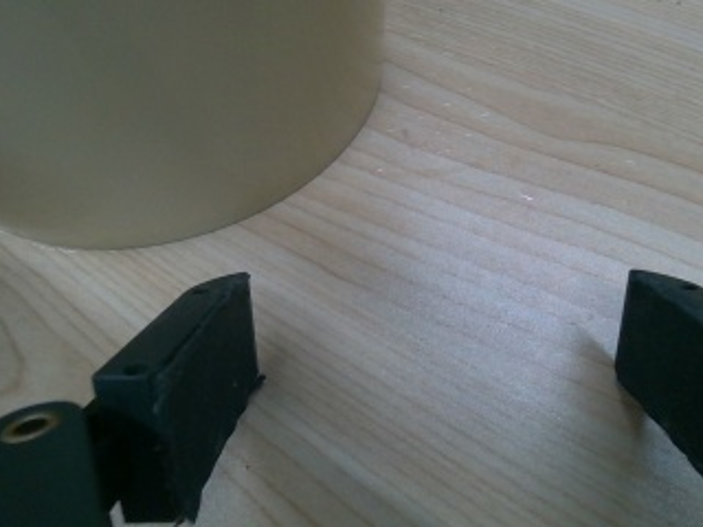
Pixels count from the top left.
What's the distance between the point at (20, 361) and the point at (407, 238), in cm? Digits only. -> 9.0
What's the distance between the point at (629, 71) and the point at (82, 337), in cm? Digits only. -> 16.8
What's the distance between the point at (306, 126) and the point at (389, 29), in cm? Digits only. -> 6.8
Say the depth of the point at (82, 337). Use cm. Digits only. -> 11.2
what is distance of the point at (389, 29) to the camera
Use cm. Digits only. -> 15.8
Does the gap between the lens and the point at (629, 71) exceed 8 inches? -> No.
